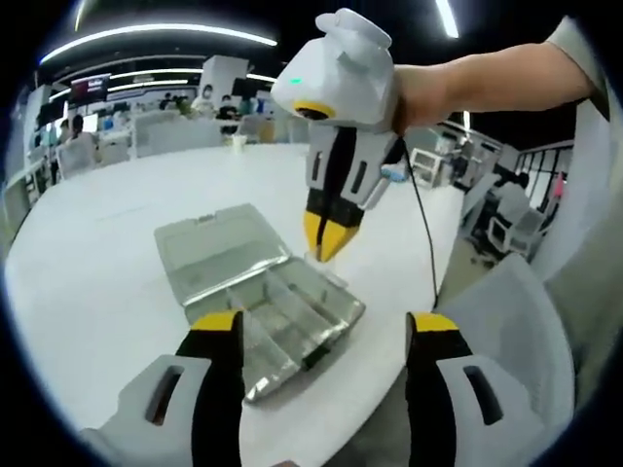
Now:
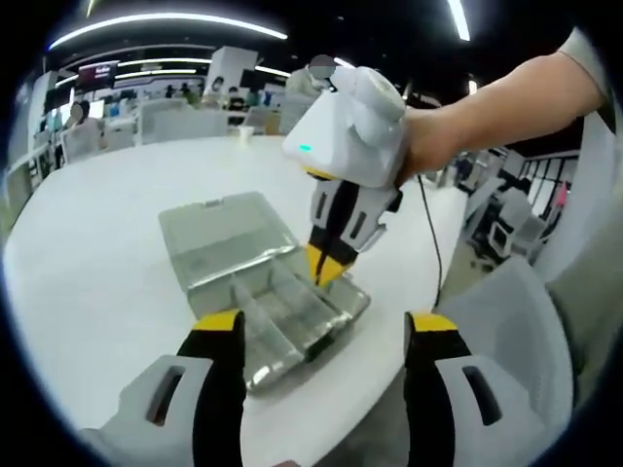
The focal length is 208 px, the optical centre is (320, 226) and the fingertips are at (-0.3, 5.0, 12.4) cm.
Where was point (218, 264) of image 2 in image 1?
[214, 278]
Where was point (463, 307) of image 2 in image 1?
[462, 309]
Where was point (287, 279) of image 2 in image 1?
[282, 290]
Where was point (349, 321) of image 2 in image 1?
[345, 330]
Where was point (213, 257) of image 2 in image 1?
[209, 272]
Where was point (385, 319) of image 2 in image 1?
[382, 325]
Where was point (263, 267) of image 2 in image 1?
[257, 279]
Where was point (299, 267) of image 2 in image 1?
[293, 276]
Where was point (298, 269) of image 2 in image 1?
[292, 279]
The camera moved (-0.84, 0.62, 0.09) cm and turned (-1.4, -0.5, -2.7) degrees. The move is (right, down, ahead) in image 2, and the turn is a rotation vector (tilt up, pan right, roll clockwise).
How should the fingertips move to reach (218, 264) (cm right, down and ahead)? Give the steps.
Match in image 1: (214, 278)
Lens distortion: too large to triangulate
Depth ≈ 21.7 cm
Right of the camera ≈ -11.8 cm
Down from the camera ≈ 4.4 cm
Offset = (right, down, depth) − fingertips = (-11.8, 4.4, 21.7) − (-0.3, 5.0, 12.4) = (-11.5, -0.6, 9.3) cm
Between the fingers? no
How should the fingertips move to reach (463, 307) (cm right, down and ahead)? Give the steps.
Match in image 1: (462, 309)
Lens distortion: too large to triangulate
Depth ≈ 22.9 cm
Right of the camera ≈ 20.7 cm
Down from the camera ≈ 11.8 cm
Offset = (right, down, depth) − fingertips = (20.7, 11.8, 22.9) − (-0.3, 5.0, 12.4) = (21.0, 6.8, 10.5) cm
Between the fingers? no
